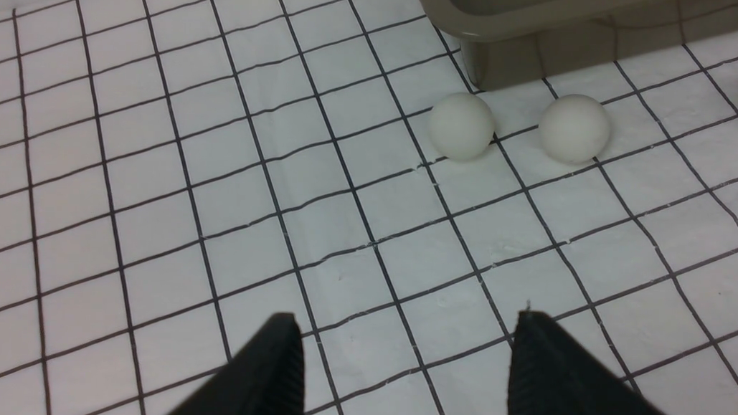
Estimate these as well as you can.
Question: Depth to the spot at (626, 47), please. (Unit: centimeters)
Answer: 42cm

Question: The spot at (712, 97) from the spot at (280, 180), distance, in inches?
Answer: 11in

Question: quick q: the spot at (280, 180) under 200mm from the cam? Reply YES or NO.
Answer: NO

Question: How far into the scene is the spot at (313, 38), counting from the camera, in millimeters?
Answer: 465mm

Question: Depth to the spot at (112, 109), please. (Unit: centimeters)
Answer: 45cm

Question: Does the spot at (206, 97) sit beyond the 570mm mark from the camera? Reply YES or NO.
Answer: NO

